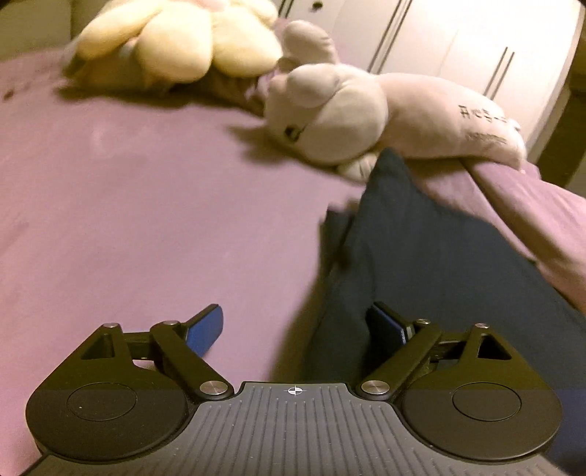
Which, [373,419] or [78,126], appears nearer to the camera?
[373,419]

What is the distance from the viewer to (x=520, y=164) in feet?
1.527

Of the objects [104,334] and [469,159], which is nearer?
[104,334]

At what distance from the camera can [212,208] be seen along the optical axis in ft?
0.857

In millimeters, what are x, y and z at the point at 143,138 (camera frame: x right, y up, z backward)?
(-205, 143, -318)

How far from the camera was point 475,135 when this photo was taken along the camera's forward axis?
380 millimetres

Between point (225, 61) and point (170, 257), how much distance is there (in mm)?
414

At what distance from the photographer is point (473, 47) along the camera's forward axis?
1.216 meters

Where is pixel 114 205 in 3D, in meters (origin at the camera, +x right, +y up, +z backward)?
(-0.167, 0.035, -0.217)

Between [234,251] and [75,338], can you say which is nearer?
[75,338]

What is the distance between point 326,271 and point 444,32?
2.044 metres

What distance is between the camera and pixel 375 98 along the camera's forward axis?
1.146 ft

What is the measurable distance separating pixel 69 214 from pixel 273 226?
20.2cm

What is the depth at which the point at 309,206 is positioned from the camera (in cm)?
31.9

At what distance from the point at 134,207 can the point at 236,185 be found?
0.117 meters

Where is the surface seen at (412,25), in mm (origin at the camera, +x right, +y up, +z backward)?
(824, 1498, -1314)

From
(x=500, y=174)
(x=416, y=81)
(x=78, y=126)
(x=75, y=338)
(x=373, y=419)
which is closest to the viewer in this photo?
(x=373, y=419)

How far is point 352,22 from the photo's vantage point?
4.780ft

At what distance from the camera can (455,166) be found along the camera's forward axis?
43.8cm

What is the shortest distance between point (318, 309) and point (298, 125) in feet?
0.861

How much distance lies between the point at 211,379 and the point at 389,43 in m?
2.110

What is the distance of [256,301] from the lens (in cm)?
20.1

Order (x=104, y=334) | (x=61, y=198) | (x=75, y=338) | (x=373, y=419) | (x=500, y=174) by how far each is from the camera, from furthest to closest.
(x=500, y=174) → (x=61, y=198) → (x=75, y=338) → (x=104, y=334) → (x=373, y=419)
